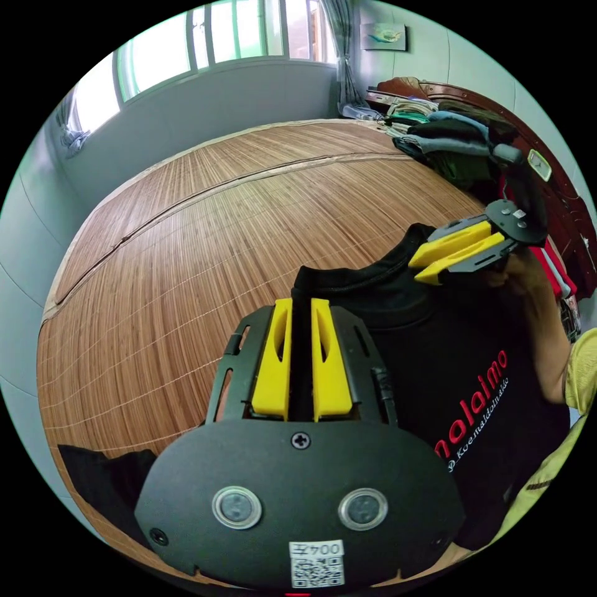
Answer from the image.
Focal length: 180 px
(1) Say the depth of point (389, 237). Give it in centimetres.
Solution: 30.6 cm
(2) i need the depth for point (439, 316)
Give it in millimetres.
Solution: 220 mm
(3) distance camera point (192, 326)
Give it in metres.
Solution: 0.232 m
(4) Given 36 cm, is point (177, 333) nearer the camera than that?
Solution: yep
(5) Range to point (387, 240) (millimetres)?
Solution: 301 mm
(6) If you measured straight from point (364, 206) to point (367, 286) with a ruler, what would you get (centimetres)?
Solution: 22.9 cm
